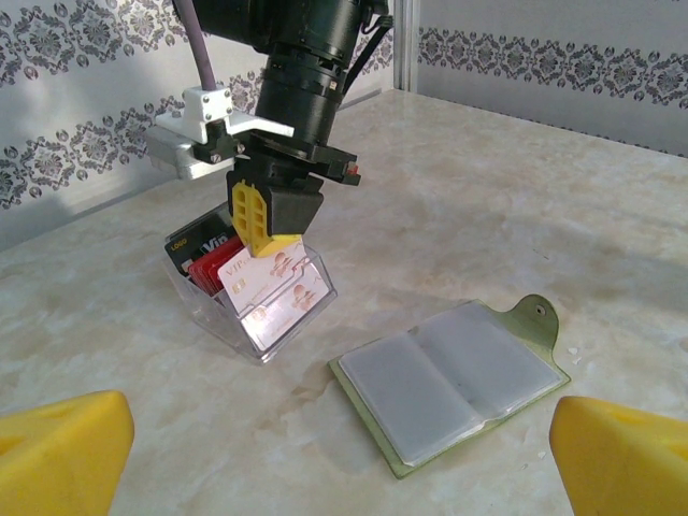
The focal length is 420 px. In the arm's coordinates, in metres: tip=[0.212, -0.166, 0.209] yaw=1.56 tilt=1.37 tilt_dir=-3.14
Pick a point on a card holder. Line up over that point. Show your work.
Card holder: at (452, 376)
Spot straight below the gripper: below the image
Error right in the image ≈ 0.074 m
Error up in the image ≈ 0.147 m
Image right, in the arm's axes = (cos(yaw), sin(yaw)) = (cos(1.56), sin(1.56)) = (0.011, 1.000)
Image up, in the arm's axes = (-sin(yaw), cos(yaw)) = (-1.000, 0.011)
Move = error right * image right + error up * image up = 0.074 * (0.011, 1.000) + 0.147 * (-1.000, 0.011) = (-0.146, 0.076) m
Target = tip + move = (0.212, -0.166) + (-0.146, 0.076) = (0.066, -0.090) m
Length of the move = sqrt((-0.146)^2 + 0.076^2) = 0.165 m
Lined up before moving (within 0.02 m)? 0.165 >= 0.02, so no
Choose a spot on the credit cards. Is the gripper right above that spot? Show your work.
Credit cards: at (263, 288)
Spot straight below the gripper: below the image
Error right in the image ≈ -0.073 m
Error up in the image ≈ 0.217 m
Image right, in the arm's axes = (cos(yaw), sin(yaw)) = (cos(1.56), sin(1.56)) = (0.011, 1.000)
Image up, in the arm's axes = (-sin(yaw), cos(yaw)) = (-1.000, 0.011)
Move = error right * image right + error up * image up = -0.073 * (0.011, 1.000) + 0.217 * (-1.000, 0.011) = (-0.218, -0.071) m
Target = tip + move = (0.212, -0.166) + (-0.218, -0.071) = (-0.006, -0.237) m
Length of the move = sqrt((-0.218)^2 + (-0.071)^2) = 0.229 m
Lined up (within 0.02 m)? 0.229 >= 0.02, so no
